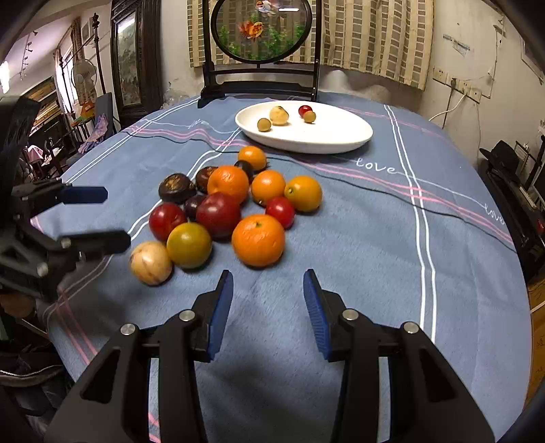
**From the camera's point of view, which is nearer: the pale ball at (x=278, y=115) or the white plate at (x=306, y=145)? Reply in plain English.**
When the pale ball at (x=278, y=115) and the white plate at (x=306, y=145) are compared by distance to the camera, the closer is the white plate.

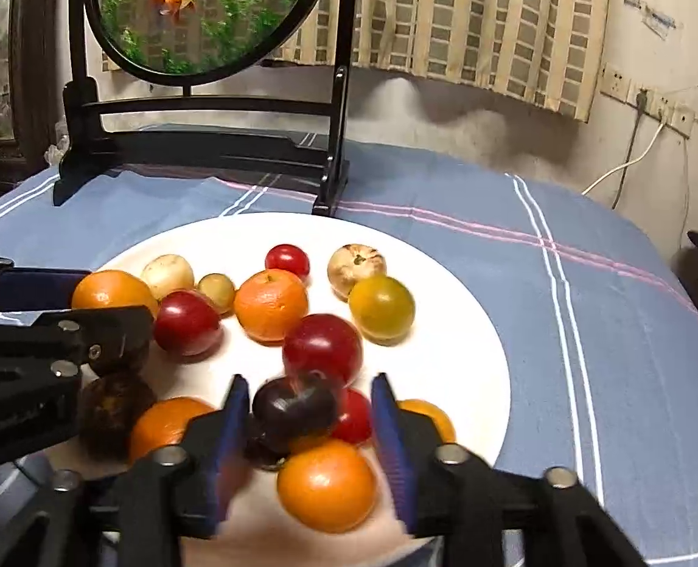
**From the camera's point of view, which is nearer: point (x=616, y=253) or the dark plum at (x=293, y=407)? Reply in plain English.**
When point (x=616, y=253) and the dark plum at (x=293, y=407) are compared by distance to the camera, the closer is the dark plum at (x=293, y=407).

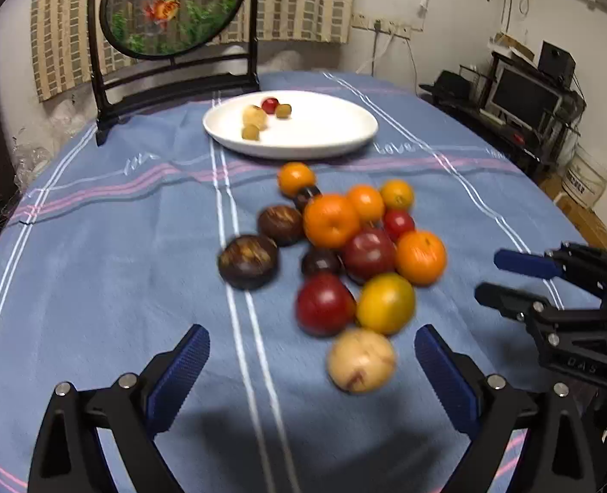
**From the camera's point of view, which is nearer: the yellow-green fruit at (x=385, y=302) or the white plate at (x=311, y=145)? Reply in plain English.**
When the yellow-green fruit at (x=385, y=302) and the white plate at (x=311, y=145) are compared by distance to the camera, the closer is the yellow-green fruit.

